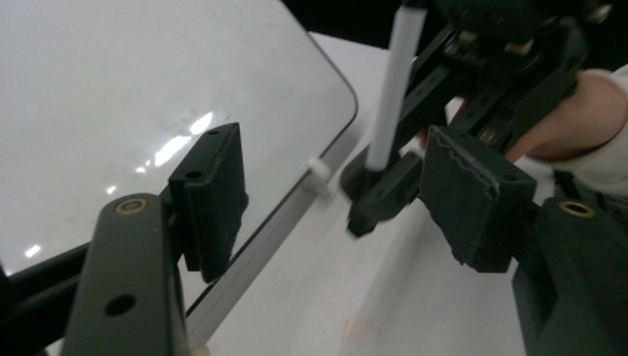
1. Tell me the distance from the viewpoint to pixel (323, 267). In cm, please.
I'd say 24.9 cm.
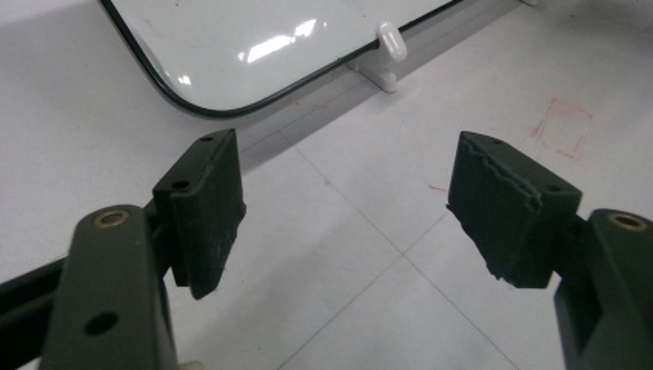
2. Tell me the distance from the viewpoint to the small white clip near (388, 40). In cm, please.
I'd say 18.1 cm.
